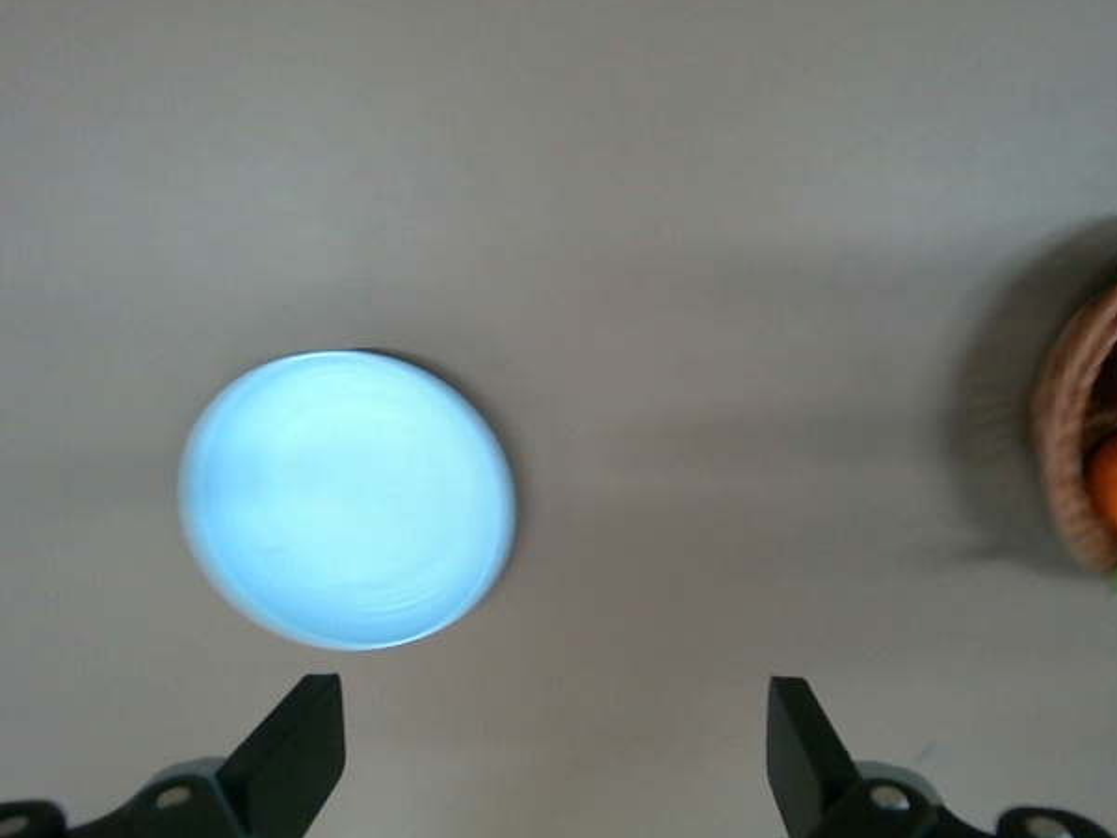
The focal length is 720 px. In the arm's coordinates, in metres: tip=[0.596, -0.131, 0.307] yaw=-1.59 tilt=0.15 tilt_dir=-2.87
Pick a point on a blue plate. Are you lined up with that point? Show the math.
Blue plate: pixel (348, 500)
Spot straight below the gripper: (562, 430)
Error right in the picture ~ -0.140 m
Error up in the picture ~ -0.042 m
Picture right, in the arm's axes = (cos(yaw), sin(yaw)) = (cos(-1.59), sin(-1.59)) = (-0.019, -1.000)
Picture up, in the arm's axes = (-sin(yaw), cos(yaw)) = (1.000, -0.019)
Move = error right * picture right + error up * picture up = -0.140 * (-0.019, -1.000) + (-0.042) * (1.000, -0.019) = (-0.039, 0.141) m
New position = tip + move = (0.596, -0.131) + (-0.039, 0.141) = (0.557, 0.010) m
Length of the move = sqrt((-0.039)**2 + 0.141**2) = 0.146 m
Lined up (within 0.02 m)? 0.146 >= 0.02, so no
